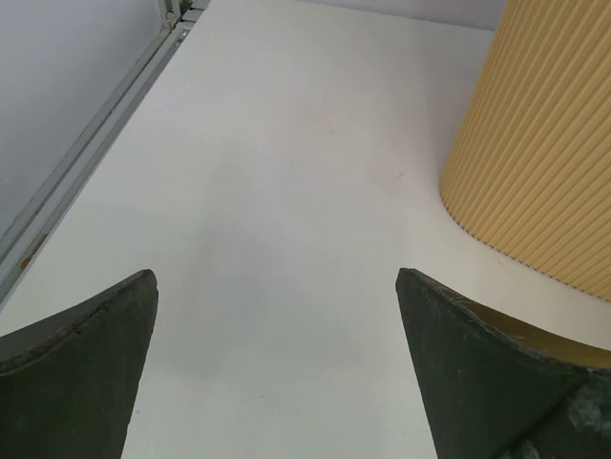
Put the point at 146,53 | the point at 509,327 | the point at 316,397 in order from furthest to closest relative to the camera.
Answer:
the point at 146,53, the point at 316,397, the point at 509,327

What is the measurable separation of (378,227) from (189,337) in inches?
6.01

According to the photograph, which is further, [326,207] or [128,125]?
[128,125]

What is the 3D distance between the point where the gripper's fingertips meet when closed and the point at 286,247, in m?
0.139

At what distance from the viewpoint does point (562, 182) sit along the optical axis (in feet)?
0.765

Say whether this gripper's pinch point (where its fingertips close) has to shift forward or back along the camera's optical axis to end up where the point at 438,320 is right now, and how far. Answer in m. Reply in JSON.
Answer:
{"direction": "back", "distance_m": 0.035}

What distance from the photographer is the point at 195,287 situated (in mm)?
263

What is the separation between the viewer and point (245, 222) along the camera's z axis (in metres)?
0.297

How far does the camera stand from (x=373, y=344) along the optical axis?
25.2 cm

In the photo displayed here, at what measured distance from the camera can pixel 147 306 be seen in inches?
5.28

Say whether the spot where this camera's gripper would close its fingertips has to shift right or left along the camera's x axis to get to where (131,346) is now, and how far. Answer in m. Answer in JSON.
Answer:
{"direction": "left", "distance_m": 0.042}

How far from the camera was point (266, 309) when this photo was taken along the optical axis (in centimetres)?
25.9

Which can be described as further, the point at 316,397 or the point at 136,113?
the point at 136,113

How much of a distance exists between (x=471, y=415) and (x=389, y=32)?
0.451 meters

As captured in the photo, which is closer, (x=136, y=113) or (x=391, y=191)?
(x=391, y=191)

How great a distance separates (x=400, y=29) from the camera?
18.34 inches

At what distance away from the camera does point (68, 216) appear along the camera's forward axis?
0.290 meters

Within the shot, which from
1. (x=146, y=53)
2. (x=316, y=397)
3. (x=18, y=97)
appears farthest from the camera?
(x=146, y=53)

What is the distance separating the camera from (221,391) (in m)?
0.229

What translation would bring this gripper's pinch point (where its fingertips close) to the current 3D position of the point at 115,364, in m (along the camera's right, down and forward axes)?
(-0.042, 0.019, -0.040)

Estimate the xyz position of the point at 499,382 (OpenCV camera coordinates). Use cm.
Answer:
(3.8, 3.0, 8.3)

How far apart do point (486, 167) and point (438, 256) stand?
0.222ft

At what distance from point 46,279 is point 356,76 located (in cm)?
32.5

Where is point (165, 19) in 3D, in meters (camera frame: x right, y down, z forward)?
(-0.170, -0.254, 0.486)

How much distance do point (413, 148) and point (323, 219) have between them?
0.367 feet

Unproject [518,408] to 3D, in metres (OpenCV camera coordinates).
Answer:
(0.039, 0.033, 0.077)

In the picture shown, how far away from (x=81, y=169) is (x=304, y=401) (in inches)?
10.63
